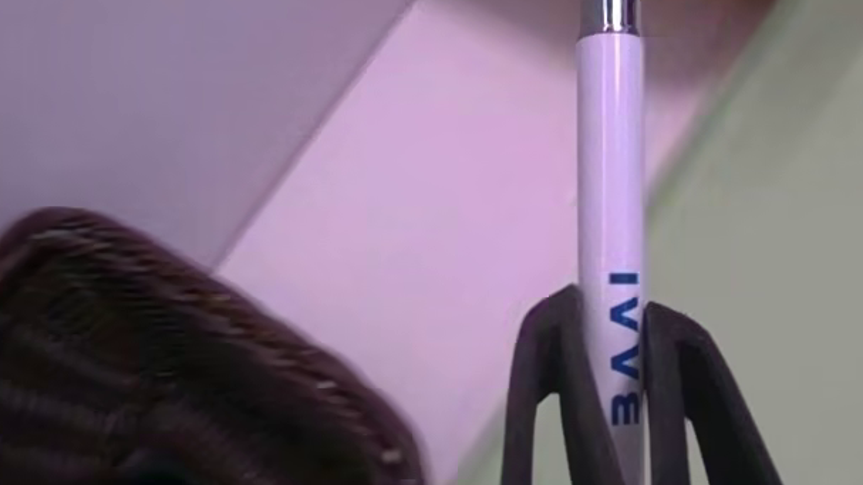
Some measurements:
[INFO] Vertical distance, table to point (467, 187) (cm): 0
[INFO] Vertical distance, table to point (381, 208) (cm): 0
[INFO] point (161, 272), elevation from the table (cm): 10
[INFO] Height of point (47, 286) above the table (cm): 10
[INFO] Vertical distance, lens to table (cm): 36
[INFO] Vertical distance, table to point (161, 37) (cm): 10
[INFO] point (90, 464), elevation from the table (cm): 3
